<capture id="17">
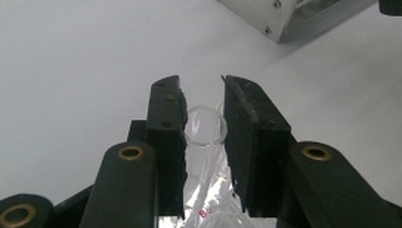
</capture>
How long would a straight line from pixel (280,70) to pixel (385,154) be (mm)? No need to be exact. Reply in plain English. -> Best guess: 103 mm.
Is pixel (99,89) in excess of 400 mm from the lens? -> no
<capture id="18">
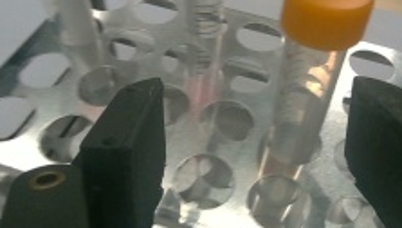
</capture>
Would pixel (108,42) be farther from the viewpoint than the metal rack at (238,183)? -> yes
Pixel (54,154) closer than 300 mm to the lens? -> yes
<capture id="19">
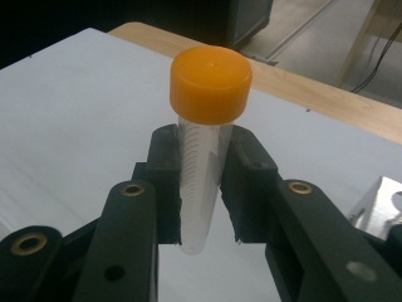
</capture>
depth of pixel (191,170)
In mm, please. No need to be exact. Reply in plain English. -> Around 82 mm.
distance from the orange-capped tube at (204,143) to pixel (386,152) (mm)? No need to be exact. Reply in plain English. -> That's roughly 305 mm.
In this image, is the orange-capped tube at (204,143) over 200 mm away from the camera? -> no
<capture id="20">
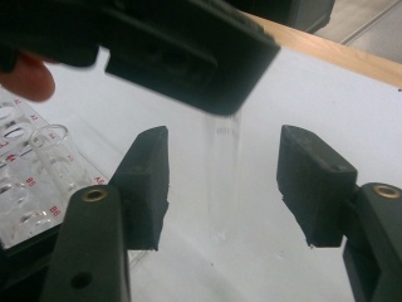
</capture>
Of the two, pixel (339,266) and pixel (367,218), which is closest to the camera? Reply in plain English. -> Pixel (367,218) is closer.
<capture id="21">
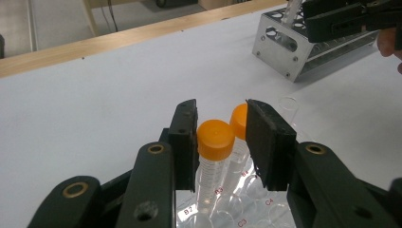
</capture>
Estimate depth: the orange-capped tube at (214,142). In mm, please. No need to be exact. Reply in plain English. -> About 97 mm.
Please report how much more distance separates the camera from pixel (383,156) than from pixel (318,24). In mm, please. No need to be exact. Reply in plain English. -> Estimated 68 mm.
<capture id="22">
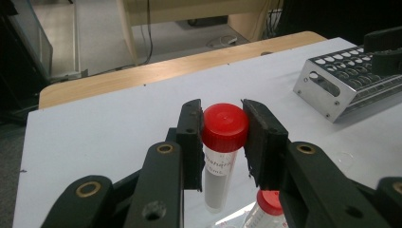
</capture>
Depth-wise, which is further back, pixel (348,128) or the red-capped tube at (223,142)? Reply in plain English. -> Pixel (348,128), it's more distant.
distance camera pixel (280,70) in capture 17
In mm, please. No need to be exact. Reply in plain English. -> Depth: 293 mm.
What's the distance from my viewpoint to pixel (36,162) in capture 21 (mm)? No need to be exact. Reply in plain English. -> Close to 223 mm.
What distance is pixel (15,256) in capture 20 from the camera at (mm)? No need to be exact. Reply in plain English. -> Approximately 64 mm.
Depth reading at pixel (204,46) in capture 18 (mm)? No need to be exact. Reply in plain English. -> Roughly 156 mm from the viewpoint.
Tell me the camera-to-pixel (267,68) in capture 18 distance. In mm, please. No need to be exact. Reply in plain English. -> That's 149 mm.
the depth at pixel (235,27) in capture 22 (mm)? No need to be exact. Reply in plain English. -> Around 2270 mm.
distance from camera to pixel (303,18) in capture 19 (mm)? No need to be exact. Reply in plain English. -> I'd estimate 2233 mm.
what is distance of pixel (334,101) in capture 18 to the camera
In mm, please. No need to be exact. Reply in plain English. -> Approximately 137 mm.
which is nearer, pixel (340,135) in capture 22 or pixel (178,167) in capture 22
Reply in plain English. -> The closer one is pixel (178,167) in capture 22.
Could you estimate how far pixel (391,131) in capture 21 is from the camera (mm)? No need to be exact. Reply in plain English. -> 271 mm.
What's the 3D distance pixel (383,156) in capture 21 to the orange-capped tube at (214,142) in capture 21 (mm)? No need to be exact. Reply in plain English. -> Close to 262 mm.
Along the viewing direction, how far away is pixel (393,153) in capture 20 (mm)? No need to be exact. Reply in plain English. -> 240 mm from the camera.
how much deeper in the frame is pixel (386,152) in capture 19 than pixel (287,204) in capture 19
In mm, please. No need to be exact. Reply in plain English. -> About 237 mm further away.
